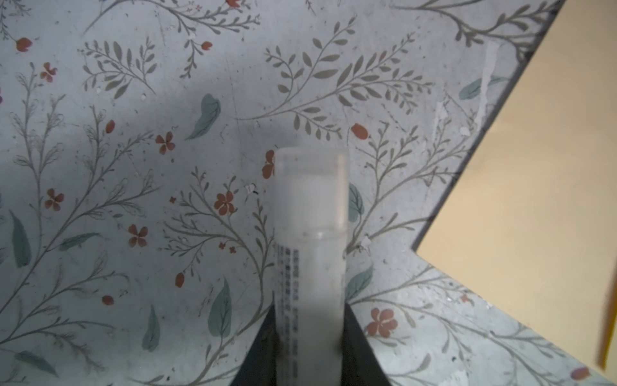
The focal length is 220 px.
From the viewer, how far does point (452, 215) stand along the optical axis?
108mm

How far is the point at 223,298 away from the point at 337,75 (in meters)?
0.13

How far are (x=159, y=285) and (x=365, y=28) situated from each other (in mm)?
179

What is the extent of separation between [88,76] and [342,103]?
158 millimetres

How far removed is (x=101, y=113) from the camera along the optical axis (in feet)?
0.44

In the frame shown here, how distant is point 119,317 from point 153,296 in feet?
0.09

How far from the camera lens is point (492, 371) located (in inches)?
4.20

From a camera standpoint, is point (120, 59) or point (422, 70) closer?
point (422, 70)

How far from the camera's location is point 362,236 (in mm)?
115

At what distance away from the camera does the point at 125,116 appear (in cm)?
13.2

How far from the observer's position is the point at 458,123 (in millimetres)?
109

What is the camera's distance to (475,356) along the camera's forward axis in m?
0.11

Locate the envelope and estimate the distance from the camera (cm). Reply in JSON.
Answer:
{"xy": [535, 200], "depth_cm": 10.3}

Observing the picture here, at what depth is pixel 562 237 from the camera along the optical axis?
0.10m

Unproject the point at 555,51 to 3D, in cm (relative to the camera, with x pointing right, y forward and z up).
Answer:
(11.7, 10.2, 6.3)

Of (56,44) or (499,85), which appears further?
(56,44)

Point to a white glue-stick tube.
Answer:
(311, 217)

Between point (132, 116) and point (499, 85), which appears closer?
point (499, 85)

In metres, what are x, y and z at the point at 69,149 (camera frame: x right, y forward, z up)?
(-0.151, 0.136, 0.026)
